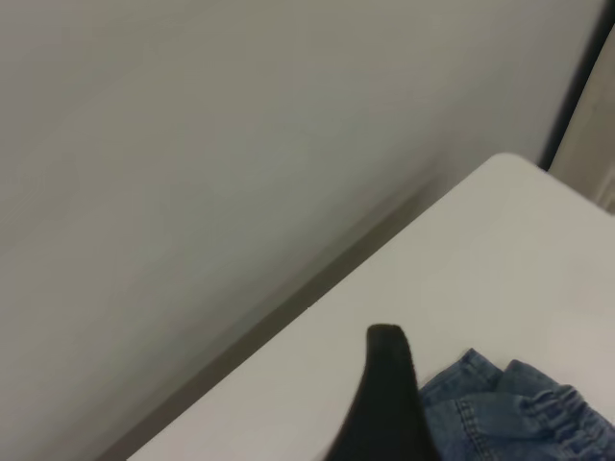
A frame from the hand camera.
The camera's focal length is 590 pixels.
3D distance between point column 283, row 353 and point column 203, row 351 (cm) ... 13
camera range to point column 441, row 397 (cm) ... 58
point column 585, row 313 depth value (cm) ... 64
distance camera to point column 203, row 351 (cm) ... 72
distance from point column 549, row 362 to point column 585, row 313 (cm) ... 7
